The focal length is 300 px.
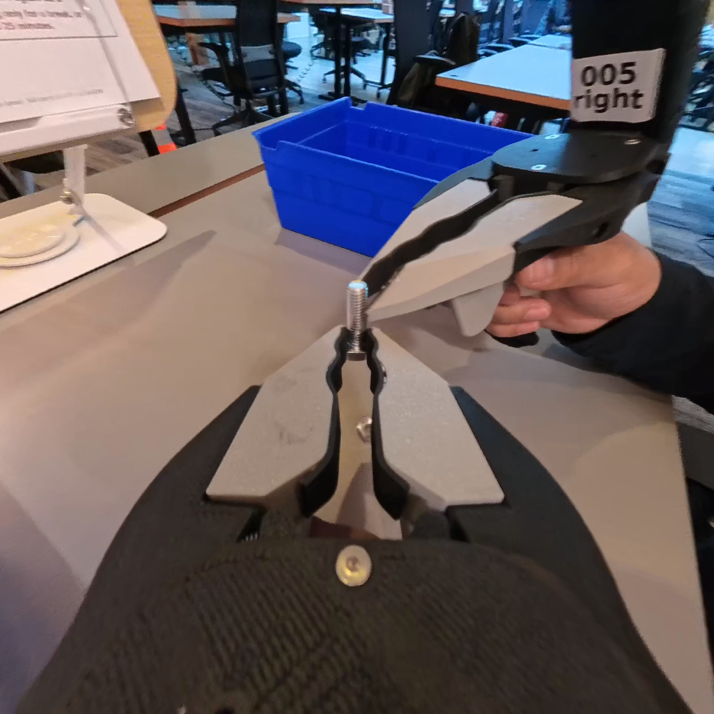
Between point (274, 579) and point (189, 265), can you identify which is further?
point (189, 265)

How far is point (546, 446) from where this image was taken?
8.71 inches

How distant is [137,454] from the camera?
0.199m

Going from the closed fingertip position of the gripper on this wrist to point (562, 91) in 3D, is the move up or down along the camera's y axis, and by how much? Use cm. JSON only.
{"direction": "up", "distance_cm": 111.5}

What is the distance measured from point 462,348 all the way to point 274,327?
0.175 m

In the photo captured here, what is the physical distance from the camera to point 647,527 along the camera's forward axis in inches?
7.50

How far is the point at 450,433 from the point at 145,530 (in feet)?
0.230

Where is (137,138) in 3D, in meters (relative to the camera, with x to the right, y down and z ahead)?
(-1.900, -1.897, 2.596)

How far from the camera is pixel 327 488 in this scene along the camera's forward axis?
0.244 ft

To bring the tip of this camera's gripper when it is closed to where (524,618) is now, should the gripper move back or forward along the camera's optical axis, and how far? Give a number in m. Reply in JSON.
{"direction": "back", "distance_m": 0.109}

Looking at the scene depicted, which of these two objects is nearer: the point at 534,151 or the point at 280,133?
the point at 534,151

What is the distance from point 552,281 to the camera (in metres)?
0.154

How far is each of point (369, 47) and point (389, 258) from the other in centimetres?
601.7

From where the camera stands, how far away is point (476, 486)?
0.066 m

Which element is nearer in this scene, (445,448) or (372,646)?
(372,646)

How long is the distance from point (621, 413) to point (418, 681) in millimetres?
292

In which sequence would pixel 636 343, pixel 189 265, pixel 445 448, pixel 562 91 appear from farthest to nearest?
pixel 562 91
pixel 189 265
pixel 636 343
pixel 445 448

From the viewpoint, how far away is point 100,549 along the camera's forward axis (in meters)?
0.166

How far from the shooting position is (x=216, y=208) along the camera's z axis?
410 mm

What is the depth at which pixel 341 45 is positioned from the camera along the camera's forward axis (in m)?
3.312

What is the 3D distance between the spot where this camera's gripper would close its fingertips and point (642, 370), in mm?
256

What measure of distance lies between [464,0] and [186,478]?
349.4 centimetres

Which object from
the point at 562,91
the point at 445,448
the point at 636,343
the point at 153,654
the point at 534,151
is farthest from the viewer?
the point at 562,91

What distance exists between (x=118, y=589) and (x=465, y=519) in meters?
0.063

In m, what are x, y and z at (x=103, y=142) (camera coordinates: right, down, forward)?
(-2.107, -1.785, 2.494)

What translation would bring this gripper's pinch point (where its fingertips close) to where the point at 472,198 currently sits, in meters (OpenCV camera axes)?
(0.059, -0.067, 0.001)

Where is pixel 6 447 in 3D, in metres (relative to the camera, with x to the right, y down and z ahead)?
(-0.230, 0.059, 0.196)
